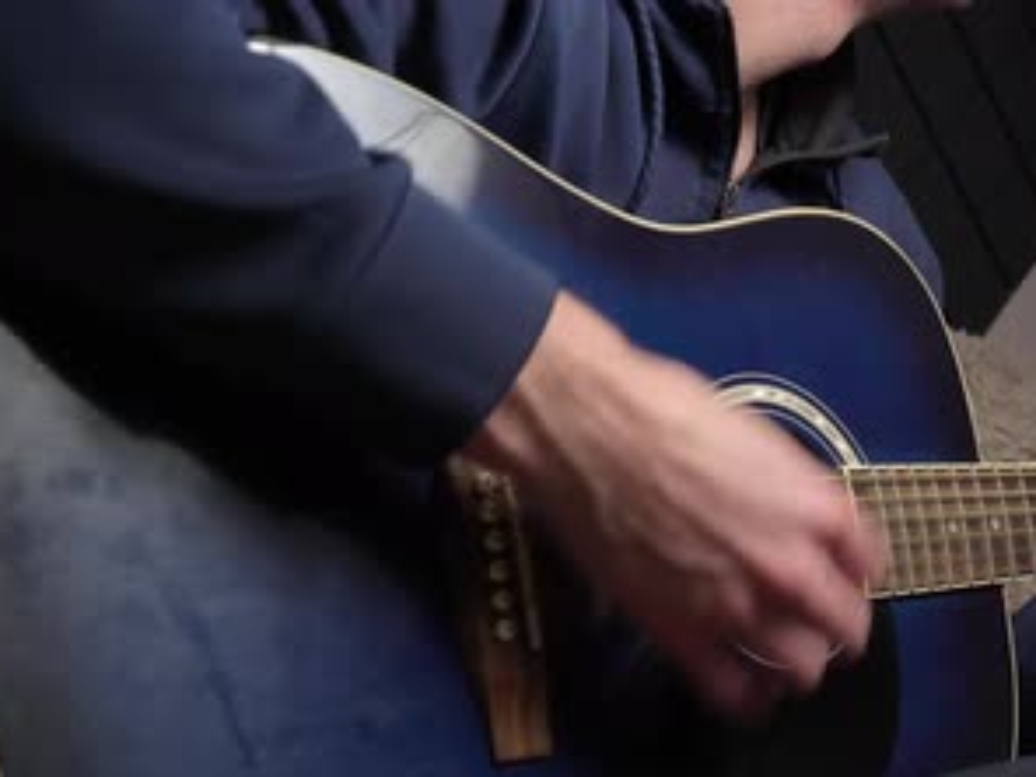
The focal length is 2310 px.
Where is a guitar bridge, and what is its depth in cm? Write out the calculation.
Pixel: (502, 614)
Edge pixels: (474, 467), (523, 761)
Apparent size = √((523 − 474)² + (761 − 467)²) = 298 px
Real size ≈ 16.1 cm
Distance = focal length × real size / apparent size = 2310 × 16.1 / 298 = 124.8 cm
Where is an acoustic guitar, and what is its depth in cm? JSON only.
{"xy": [369, 666], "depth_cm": 117.8}
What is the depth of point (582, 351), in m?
1.210
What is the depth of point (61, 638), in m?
1.063
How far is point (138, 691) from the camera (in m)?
1.087
